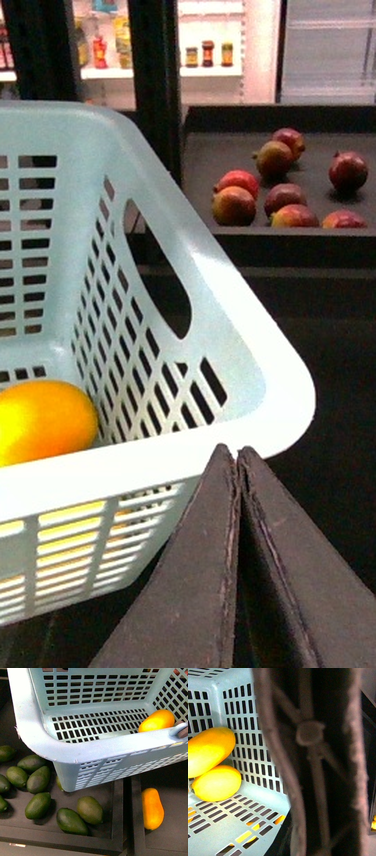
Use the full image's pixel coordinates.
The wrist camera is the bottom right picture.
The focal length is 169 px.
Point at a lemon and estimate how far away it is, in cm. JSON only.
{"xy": [217, 783], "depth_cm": 28.2}
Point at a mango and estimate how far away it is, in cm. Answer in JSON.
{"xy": [202, 752], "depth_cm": 24.7}
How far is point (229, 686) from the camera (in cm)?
27.4
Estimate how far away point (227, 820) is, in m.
0.260
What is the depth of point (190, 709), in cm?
27.1
